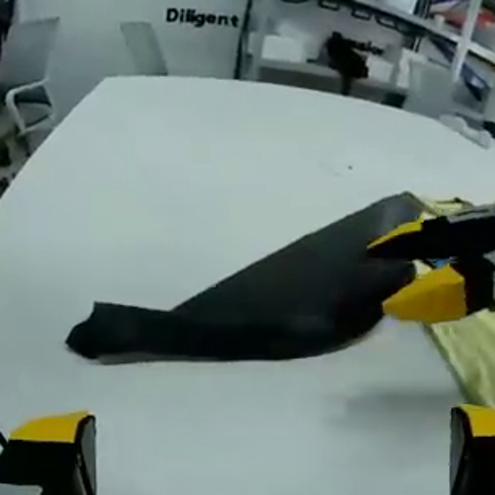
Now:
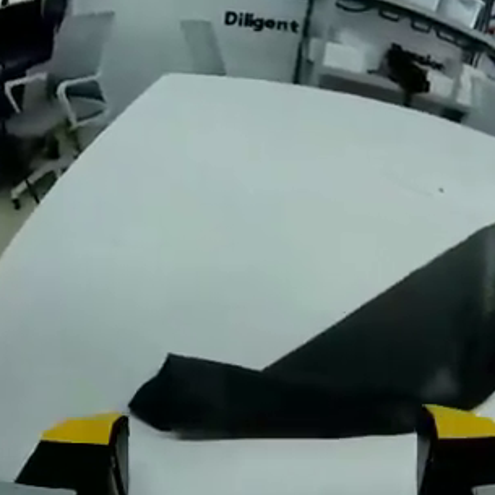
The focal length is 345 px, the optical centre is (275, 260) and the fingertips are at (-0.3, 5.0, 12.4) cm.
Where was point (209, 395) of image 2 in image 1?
[126, 328]
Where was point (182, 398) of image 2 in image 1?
[106, 332]
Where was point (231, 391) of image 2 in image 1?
[145, 329]
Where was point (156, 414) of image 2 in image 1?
[86, 347]
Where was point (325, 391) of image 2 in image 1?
[218, 324]
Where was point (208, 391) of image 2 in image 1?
[125, 326]
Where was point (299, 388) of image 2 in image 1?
[199, 325]
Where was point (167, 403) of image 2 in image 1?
[95, 337]
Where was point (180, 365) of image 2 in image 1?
[105, 310]
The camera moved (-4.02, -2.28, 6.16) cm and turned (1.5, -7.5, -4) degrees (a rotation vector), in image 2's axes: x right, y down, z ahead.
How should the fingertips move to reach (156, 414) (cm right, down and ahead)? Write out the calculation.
In image 1: (86, 347)
Lens distortion: too large to triangulate
Depth ≈ 15.1 cm
Right of the camera ≈ -5.9 cm
Down from the camera ≈ 7.6 cm
From the fingertips = (right, down, depth) − fingertips = (-5.9, 7.6, 15.1) − (-0.3, 5.0, 12.4) = (-5.6, 2.6, 2.7) cm
Between the fingers? no
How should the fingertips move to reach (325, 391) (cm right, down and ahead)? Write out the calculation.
In image 1: (218, 324)
Lens distortion: too large to triangulate
Depth ≈ 17.6 cm
Right of the camera ≈ 2.7 cm
Down from the camera ≈ 7.1 cm
From the fingertips = (right, down, depth) − fingertips = (2.7, 7.1, 17.6) − (-0.3, 5.0, 12.4) = (3.0, 2.1, 5.2) cm
Between the fingers? no
